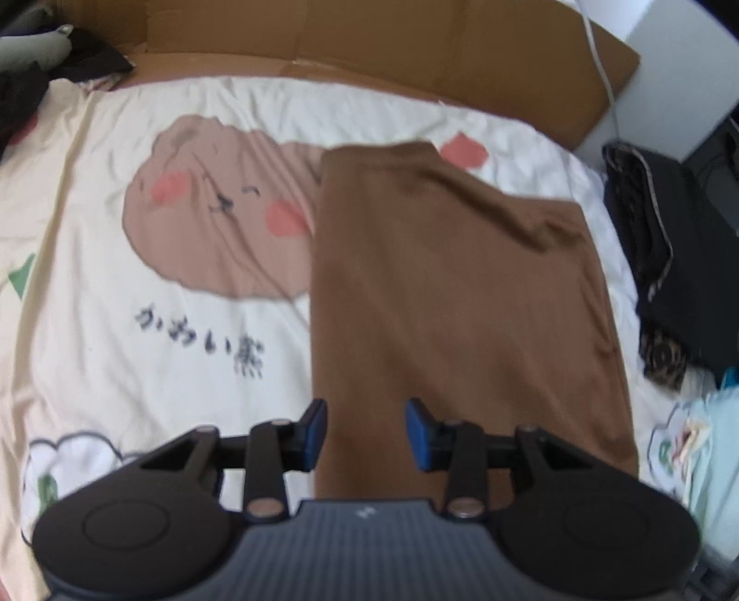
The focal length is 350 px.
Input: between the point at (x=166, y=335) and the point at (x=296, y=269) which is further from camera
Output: the point at (x=296, y=269)
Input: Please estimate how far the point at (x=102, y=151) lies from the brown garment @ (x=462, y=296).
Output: 0.368 m
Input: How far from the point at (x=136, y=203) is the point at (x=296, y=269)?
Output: 0.157 m
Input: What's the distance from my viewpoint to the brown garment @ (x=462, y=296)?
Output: 0.236 m
